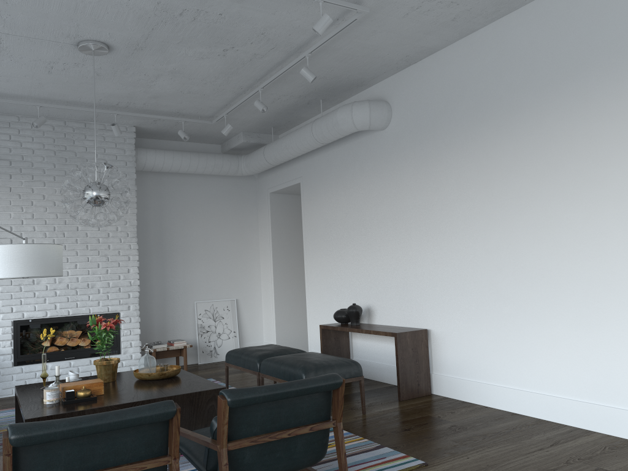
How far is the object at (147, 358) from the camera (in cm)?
454.0
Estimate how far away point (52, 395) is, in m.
3.701
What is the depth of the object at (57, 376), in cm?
434.2
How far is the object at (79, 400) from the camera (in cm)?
377.0
